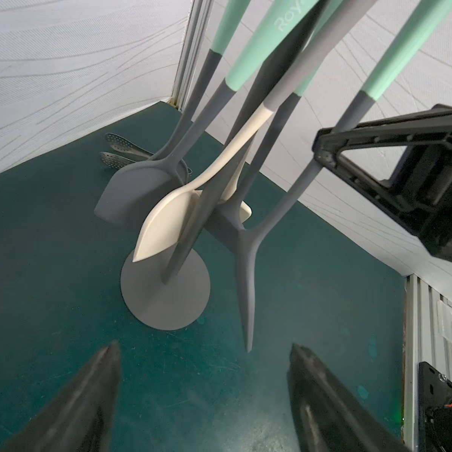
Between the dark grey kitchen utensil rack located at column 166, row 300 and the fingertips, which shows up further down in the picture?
the fingertips
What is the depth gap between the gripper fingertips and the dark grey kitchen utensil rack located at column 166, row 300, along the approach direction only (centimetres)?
approximately 21.8 cm
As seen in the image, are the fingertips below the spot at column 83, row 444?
no
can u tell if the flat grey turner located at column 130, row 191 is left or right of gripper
left
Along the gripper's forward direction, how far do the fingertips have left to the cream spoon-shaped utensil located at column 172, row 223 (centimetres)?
approximately 17.5 cm
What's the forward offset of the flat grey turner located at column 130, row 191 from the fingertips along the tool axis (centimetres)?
approximately 18.3 cm
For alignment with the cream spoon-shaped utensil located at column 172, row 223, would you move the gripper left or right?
left
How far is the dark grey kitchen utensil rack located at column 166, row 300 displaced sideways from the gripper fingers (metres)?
left 0.055 m
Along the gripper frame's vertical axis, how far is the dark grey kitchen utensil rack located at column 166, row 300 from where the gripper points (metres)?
down 0.178 m
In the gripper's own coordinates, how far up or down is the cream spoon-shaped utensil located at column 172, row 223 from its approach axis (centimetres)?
down 3.6 cm
